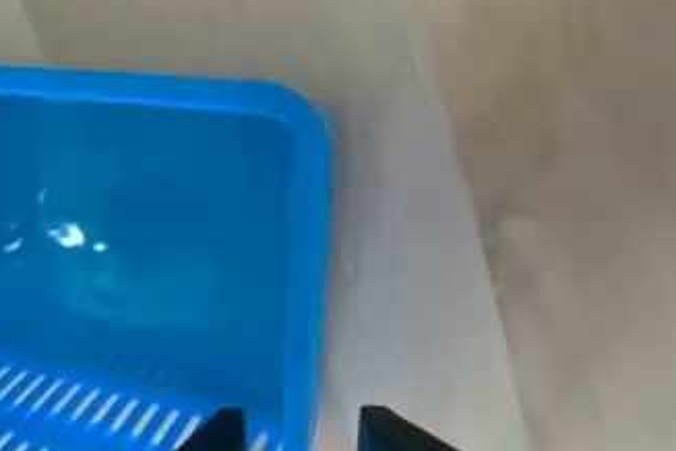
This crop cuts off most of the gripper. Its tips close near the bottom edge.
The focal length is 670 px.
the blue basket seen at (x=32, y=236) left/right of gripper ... left
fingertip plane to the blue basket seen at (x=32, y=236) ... 9.7 cm
